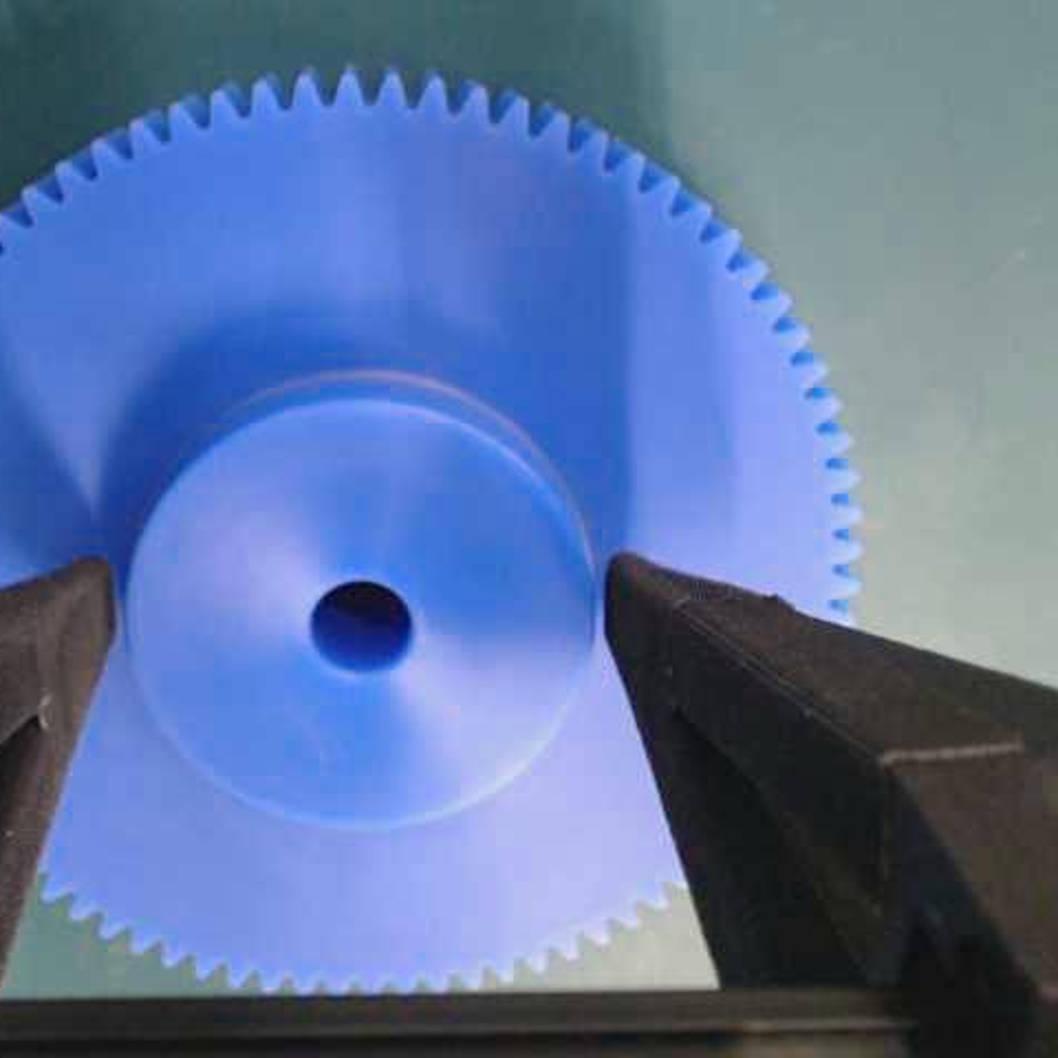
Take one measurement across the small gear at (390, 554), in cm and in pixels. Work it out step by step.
Actual size ≈ 12.5 cm
Opposite edges: (128, 129), (615, 917)
Size in the image = √((615 - 128)² + (917 - 129)²) = 926 px
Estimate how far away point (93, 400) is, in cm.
17.1
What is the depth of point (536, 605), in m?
0.173
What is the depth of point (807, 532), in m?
0.180
